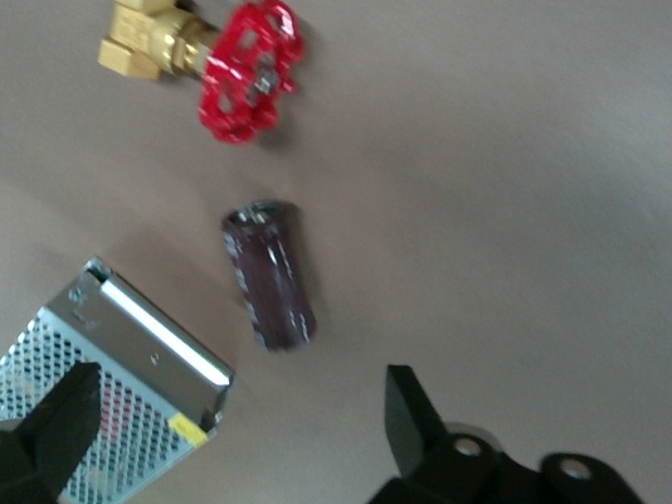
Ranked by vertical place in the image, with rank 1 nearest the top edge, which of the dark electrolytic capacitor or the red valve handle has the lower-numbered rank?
the red valve handle
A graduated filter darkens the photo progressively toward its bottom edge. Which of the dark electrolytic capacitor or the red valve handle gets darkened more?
the dark electrolytic capacitor
